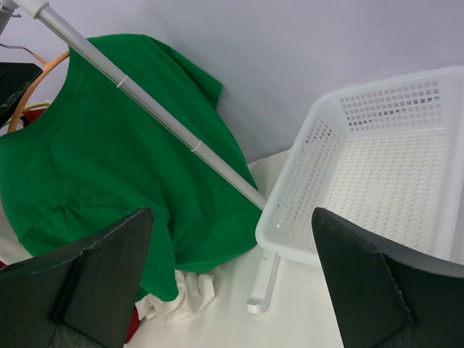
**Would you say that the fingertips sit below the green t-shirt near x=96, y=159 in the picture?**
yes

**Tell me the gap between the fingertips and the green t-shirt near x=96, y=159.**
~308mm

